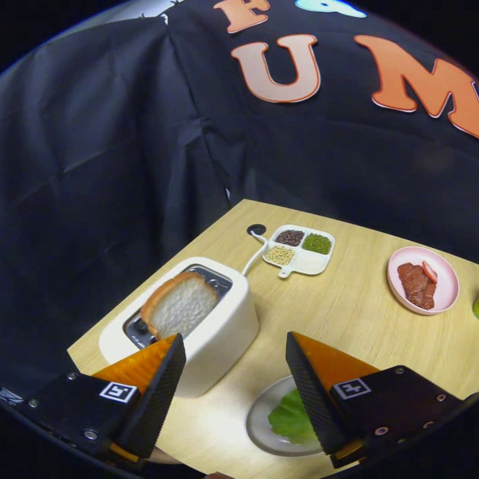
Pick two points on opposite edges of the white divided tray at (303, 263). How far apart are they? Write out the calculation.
Physical span: about 15.7 cm
Edge pixels: (267, 245), (329, 261)
Span in pixels = sqrt((329 - 267)^2 + (261 - 245)^2) = 64 px
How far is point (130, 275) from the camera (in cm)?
85.1
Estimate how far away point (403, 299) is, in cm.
32.6
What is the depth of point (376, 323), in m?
0.33
